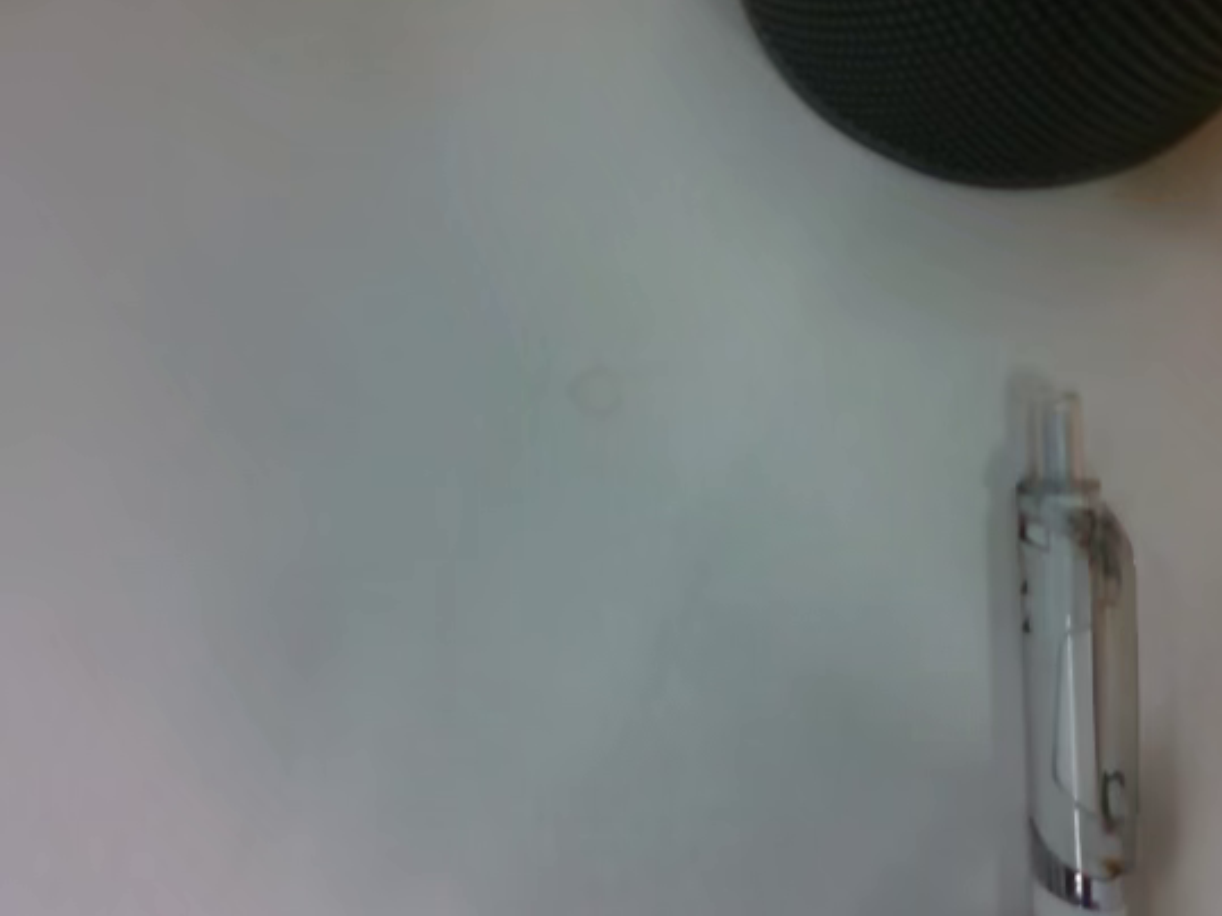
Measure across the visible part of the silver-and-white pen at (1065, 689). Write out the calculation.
Real span ≈ 1.5 cm
Opposite edges: (1023, 691), (1137, 687)
Span in pixels = √((1137 - 1023)² + (691 - 687)²) = 114 px
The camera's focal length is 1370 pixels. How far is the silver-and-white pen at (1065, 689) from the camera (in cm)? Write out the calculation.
Distance = focal length × real span / span in pixels = 1370 × 1.5 / 114 = 18.0 cm
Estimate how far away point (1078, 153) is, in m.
0.17
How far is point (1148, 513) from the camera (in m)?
0.18
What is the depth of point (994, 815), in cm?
18.0
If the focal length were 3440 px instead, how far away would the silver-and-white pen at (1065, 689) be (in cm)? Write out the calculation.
Distance = focal length × real span / span in pixels = 3440 × 1.5 / 114 = 45.3 cm
